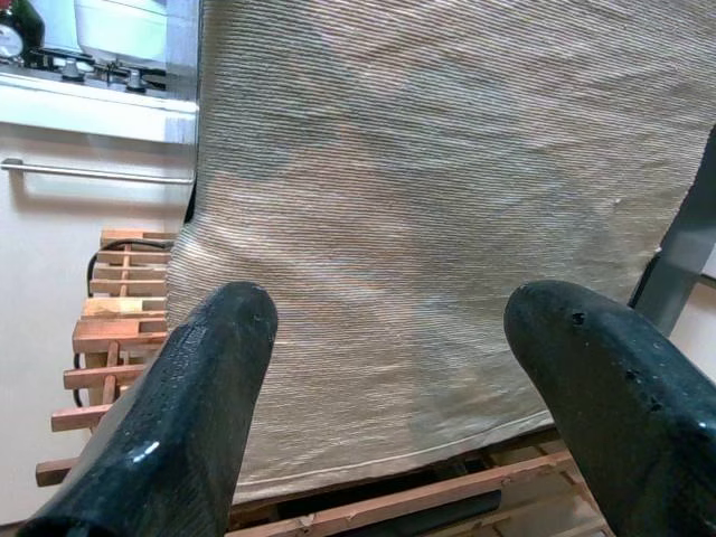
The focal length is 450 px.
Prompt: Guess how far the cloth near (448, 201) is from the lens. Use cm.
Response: The picture puts the cloth near (448, 201) at a depth of 22.0 centimeters.

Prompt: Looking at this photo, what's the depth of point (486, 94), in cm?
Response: The distance between the lens and point (486, 94) is 20.6 centimeters.

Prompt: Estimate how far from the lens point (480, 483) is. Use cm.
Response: The range from the camera to point (480, 483) is 31.7 centimeters.

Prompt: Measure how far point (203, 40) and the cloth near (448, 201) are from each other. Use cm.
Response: Measured in 3D, the distance from point (203, 40) to the cloth near (448, 201) is 12.8 centimeters.

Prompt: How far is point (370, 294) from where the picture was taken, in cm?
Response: The distance between the camera and point (370, 294) comes out to 22.3 centimeters.

